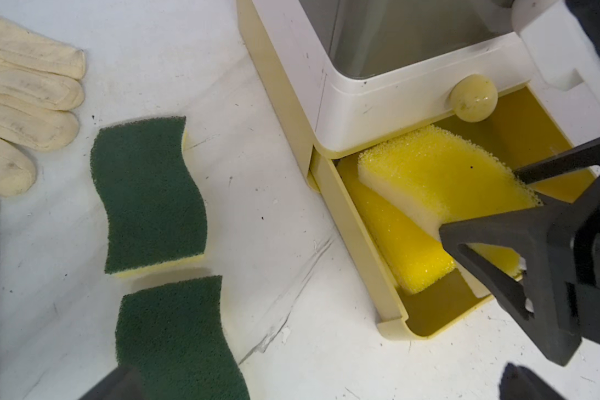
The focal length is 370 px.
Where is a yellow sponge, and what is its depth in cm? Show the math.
Location: (430, 172)
Opposite edges: (415, 222), (475, 145)
Size in pixels = √((475 − 415)² + (222 − 145)²) = 98 px
Actual size ≈ 6.7 cm
Depth = focal length × actual size ÷ size in pixels = 370 × 6.7 ÷ 98 = 25.3 cm
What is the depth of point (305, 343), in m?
0.274
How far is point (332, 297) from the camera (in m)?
0.290
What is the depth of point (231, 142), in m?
0.331
